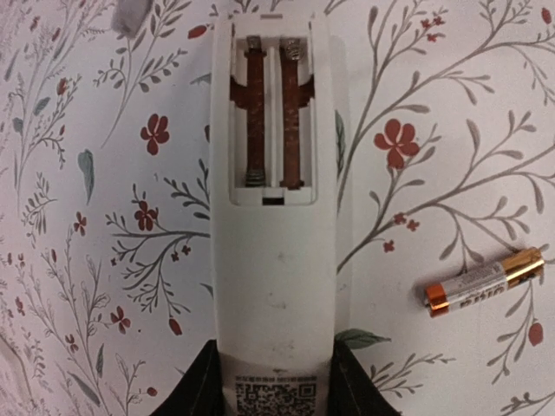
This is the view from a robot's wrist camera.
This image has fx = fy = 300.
Need the left-right offset of the gold battery located at (492, 279) wrt the fingertips. I need it in cm. No need to be exact.
right: 7 centimetres
Range to the gold battery located at (492, 279) in cm? No need to be exact.
approximately 7 centimetres
Fingertips to the QR code label located at (263, 396), what's the distance in cm? No need to be exact.
approximately 2 centimetres
